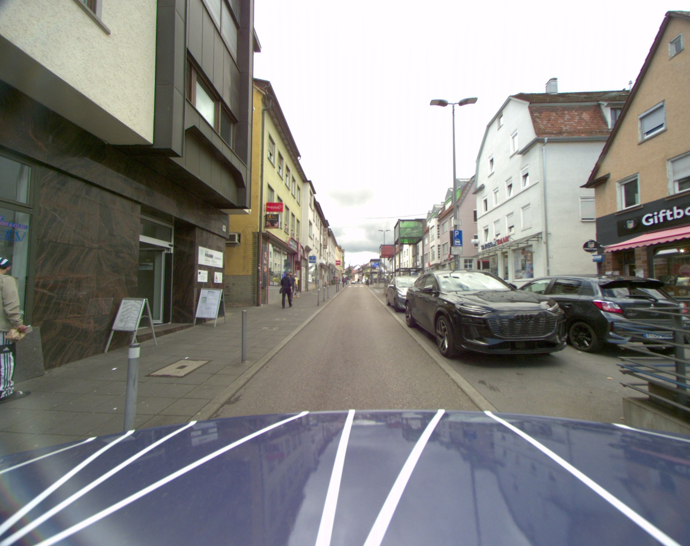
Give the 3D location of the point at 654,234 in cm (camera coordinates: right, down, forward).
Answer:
(1273, -158, 1049)

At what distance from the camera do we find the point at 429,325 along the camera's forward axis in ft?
18.3

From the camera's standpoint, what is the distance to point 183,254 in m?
7.79

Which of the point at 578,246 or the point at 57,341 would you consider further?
the point at 578,246

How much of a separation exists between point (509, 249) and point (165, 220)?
22.7 metres

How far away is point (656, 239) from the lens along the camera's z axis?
386 inches

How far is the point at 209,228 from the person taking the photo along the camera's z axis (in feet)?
28.0

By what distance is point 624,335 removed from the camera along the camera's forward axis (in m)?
4.27

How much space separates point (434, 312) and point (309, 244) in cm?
1880

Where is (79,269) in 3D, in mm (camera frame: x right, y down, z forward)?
(-4514, -58, 4648)

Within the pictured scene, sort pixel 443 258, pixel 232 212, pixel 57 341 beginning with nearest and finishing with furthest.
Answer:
1. pixel 57 341
2. pixel 232 212
3. pixel 443 258

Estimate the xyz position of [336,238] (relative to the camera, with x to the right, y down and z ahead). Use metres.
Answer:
(-1.68, -6.94, 53.71)

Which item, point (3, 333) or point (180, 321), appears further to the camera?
point (180, 321)

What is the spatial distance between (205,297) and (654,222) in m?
17.2

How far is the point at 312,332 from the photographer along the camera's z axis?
809 centimetres

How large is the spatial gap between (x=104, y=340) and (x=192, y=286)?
118 inches

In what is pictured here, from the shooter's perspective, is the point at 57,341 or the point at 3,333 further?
the point at 57,341

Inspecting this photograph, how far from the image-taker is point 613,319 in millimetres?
4397

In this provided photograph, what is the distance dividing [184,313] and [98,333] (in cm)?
272

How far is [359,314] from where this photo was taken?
37.6 ft

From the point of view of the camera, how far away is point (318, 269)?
33522mm

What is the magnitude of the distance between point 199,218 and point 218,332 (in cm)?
340

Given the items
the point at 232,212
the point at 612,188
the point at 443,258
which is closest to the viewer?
the point at 232,212
